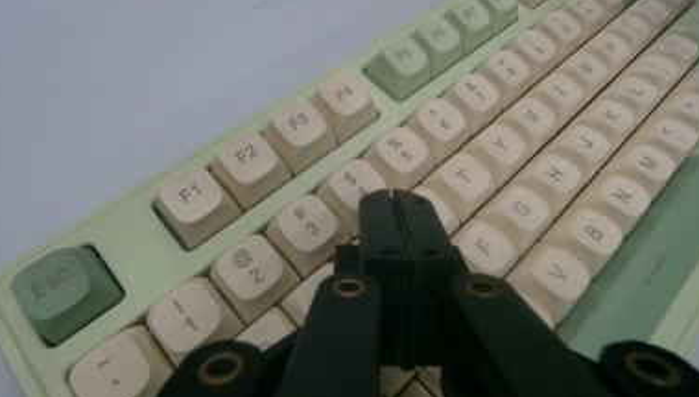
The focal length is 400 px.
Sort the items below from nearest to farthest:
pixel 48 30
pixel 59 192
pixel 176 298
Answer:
pixel 176 298 → pixel 59 192 → pixel 48 30

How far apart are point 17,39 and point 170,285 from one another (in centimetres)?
17.7

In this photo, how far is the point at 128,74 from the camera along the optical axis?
186 millimetres

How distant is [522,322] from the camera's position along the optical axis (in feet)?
0.20

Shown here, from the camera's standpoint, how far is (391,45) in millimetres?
142

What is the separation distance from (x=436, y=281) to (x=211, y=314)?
5.6cm

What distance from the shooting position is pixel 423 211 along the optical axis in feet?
0.29

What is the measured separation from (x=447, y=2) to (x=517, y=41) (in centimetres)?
3.2

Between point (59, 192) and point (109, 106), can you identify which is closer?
point (59, 192)

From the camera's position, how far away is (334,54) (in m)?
0.20

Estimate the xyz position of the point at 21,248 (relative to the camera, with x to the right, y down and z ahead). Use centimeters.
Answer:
(-11.6, 1.8, 13.9)

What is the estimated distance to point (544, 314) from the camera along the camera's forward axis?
104 mm

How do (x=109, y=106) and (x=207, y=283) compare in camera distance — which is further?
(x=109, y=106)

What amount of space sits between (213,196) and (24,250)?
0.08 metres

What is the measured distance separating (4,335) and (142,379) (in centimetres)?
4.0

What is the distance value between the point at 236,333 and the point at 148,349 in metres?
0.02

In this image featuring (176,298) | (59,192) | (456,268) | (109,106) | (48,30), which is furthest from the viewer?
(48,30)

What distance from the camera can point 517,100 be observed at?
0.488ft

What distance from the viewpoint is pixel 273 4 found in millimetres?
217

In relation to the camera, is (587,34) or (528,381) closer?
(528,381)

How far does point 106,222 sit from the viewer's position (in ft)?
0.37

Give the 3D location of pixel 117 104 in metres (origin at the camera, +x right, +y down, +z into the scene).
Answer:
(-0.102, -0.041, 0.176)

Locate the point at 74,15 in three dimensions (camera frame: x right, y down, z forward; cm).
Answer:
(-14.2, -9.4, 20.6)
